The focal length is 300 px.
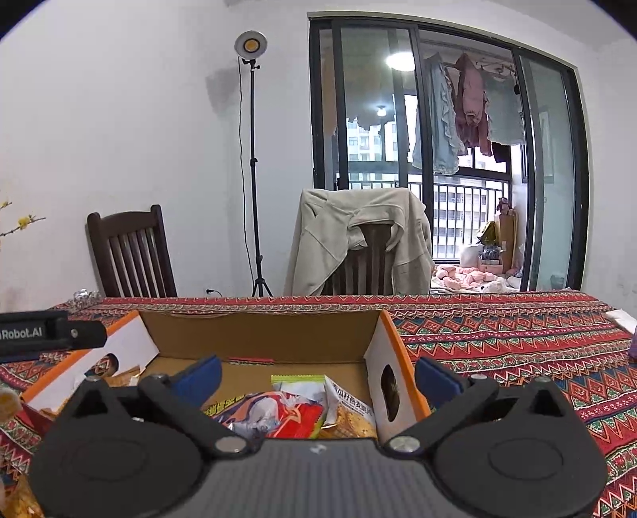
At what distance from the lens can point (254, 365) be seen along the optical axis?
35.4cm

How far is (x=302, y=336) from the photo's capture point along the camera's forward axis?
34.5cm

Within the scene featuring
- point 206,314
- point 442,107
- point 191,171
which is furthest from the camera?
point 442,107

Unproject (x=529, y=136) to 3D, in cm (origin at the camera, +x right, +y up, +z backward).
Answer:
(159.8, 115.1, -160.5)

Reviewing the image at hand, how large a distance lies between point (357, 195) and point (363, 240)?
6.70 inches

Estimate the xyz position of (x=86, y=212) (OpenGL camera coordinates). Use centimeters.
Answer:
(-70.5, 22.7, -66.9)

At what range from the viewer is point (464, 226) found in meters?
3.43

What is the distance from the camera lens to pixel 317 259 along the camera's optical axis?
1.10 metres

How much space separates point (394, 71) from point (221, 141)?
1.28 meters

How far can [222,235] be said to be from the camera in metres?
1.77

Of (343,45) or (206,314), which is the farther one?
(343,45)

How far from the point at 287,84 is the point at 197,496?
6.640ft

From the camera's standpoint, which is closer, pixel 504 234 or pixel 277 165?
pixel 277 165

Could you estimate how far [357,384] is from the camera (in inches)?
12.23

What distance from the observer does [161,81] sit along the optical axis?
931 mm

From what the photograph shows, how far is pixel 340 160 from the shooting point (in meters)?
1.78

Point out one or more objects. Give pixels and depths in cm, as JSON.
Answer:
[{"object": "beige jacket", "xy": [350, 235], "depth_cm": 108.6}]

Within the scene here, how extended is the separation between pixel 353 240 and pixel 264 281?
2.751ft
